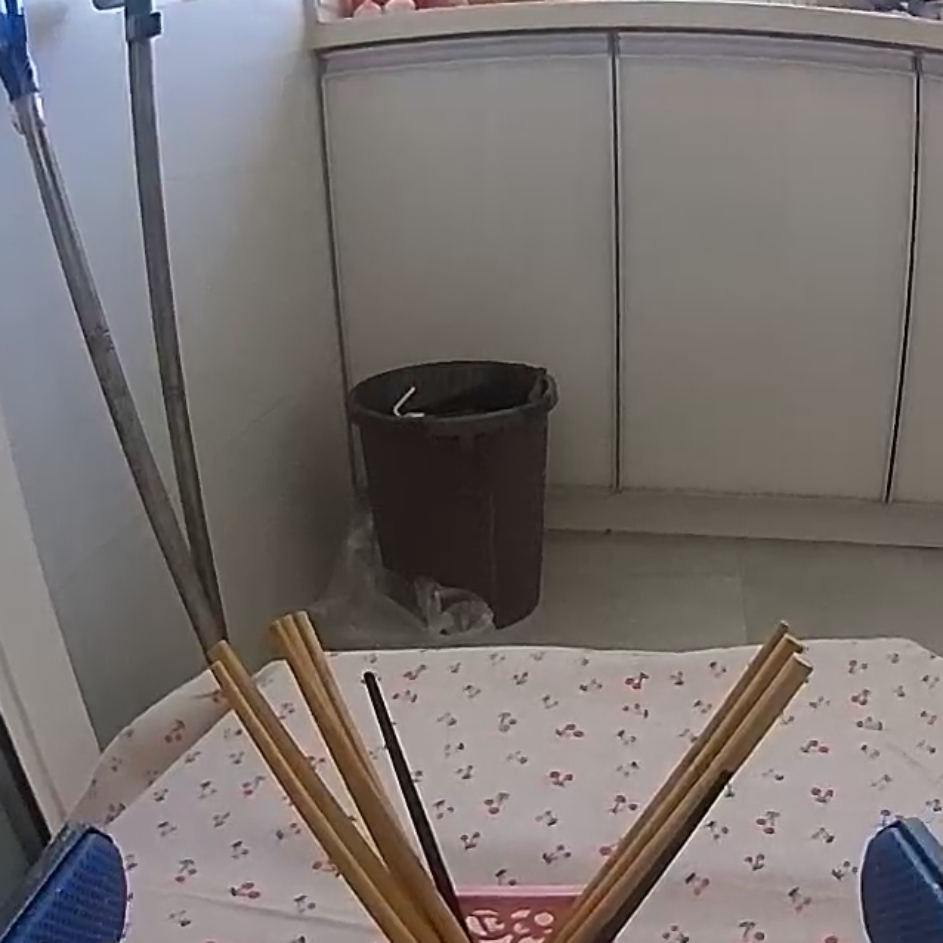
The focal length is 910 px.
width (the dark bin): 216 mm
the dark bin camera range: 1024 mm
